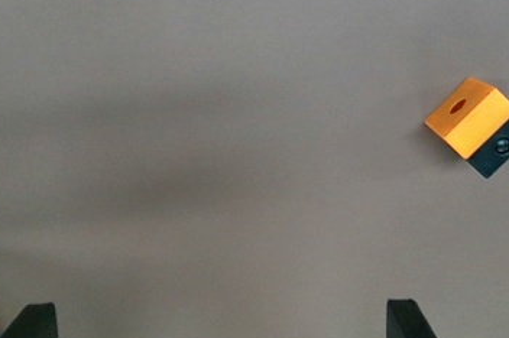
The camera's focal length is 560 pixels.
Input: What lateral offset do the fingertips have to make up to be aligned with the orange block @ (476, 111)? (Unit: cm) No need to be exact. Don't use digits.
Output: Twenty-three centimetres right
Input: Estimate how much forward motion is left before the fingertips come level with the orange block @ (476, 111). (Unit: cm) No need to be exact. Don't use digits.
Output: Thirty-nine centimetres
Input: If I want the jaws centered on the orange block @ (476, 111) vertically in the wrist view, how far up or down do I go? (Unit: cm) No need to be exact. Don't use digits.
Output: One centimetre up
